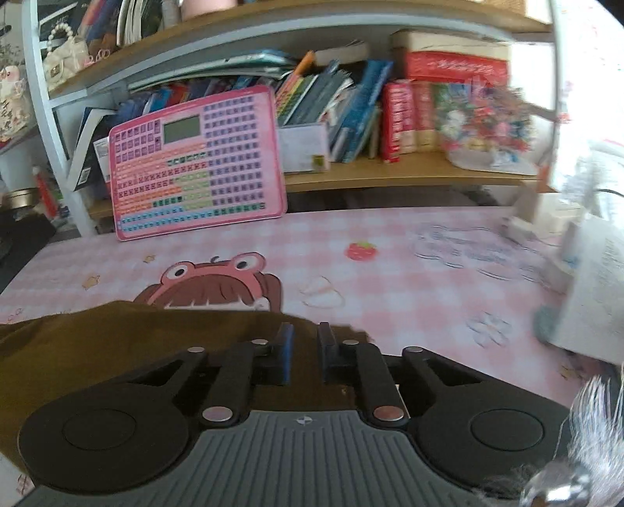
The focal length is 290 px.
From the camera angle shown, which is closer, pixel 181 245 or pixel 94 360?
pixel 94 360

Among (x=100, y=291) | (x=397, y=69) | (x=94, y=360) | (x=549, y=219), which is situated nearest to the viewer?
(x=94, y=360)

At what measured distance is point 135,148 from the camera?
0.413 meters

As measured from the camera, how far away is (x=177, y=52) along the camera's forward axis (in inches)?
15.78

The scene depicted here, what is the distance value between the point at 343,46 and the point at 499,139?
12.16 inches

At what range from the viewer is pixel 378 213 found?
41.0 centimetres

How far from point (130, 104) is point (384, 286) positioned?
543 mm

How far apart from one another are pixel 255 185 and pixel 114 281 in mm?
252

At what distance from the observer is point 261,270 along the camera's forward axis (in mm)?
337

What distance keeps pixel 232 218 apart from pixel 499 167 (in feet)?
1.485

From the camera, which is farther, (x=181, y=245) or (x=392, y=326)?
(x=181, y=245)

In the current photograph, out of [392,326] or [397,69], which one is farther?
[397,69]

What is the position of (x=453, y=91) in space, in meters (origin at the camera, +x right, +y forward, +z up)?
(0.250, 0.379, 0.278)

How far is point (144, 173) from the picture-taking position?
421 mm

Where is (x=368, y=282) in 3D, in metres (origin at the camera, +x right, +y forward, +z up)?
(0.069, 0.297, -0.024)

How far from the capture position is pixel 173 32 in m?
0.293

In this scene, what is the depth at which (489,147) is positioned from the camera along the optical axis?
38.7 cm

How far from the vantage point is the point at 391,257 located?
12.83 inches

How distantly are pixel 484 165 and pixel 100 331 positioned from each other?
589mm

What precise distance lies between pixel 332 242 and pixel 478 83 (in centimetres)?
38.1

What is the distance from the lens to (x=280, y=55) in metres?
0.361

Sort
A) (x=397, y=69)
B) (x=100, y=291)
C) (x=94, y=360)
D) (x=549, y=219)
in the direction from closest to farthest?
(x=94, y=360) → (x=549, y=219) → (x=100, y=291) → (x=397, y=69)

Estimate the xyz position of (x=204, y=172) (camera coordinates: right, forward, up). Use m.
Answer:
(-0.149, 0.418, 0.132)
